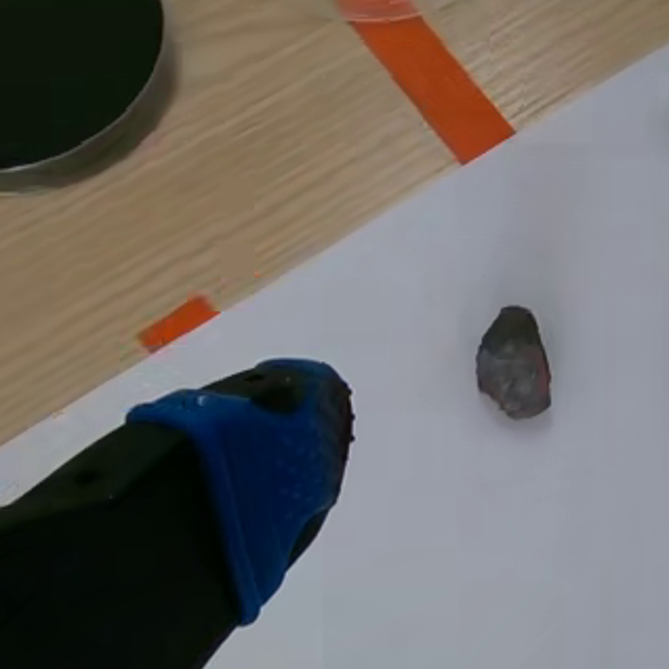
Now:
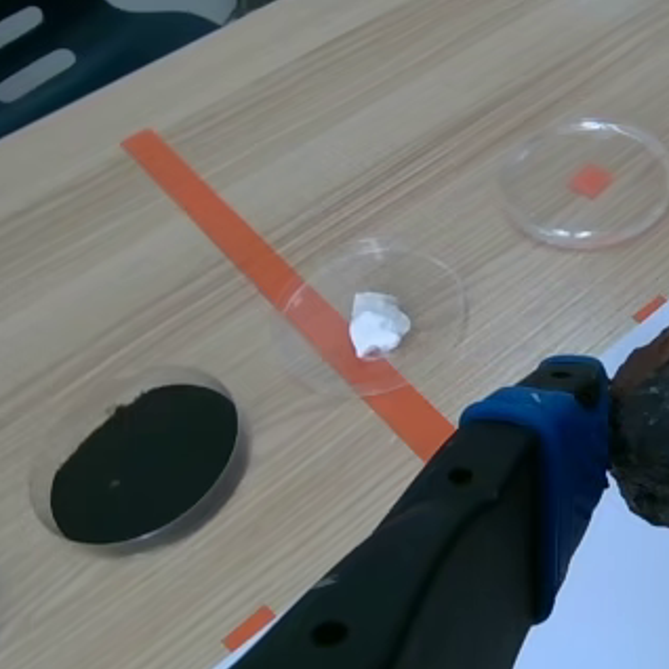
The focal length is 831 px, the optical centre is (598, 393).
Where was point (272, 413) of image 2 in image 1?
[215, 19]
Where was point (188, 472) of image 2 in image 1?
[86, 83]
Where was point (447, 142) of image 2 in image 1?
out of view
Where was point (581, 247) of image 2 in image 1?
out of view
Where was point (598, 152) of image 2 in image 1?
out of view
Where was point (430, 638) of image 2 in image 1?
on the gripper
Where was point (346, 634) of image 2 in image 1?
on the gripper
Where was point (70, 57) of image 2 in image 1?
out of view
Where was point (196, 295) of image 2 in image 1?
out of view
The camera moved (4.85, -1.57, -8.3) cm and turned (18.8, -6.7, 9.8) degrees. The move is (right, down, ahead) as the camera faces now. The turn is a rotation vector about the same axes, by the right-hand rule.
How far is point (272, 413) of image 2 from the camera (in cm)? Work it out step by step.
Match in image 1: (215, 19)
Lens distortion: small
Without the rotation = (215, 19) rotated by (-18.8, 6.7, -9.8) degrees = (321, 375)
Shift in x = 321 - 272 = 49 px
Pixels from centre = 321 - 598 = -277 px
Depth = (focal length · move right - pixels from centre · move ahead) / shift = (831 · 4.85 - (-277) · (-8.3)) / 49 = (4030.35 - 2299.1) / 49 = 1731.25 / 49 = 35.3 cm
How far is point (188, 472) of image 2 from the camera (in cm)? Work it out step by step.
Match in image 1: (86, 83)
Lens distortion: too large to triangulate
Depth by eye ≈ 34.3 cm
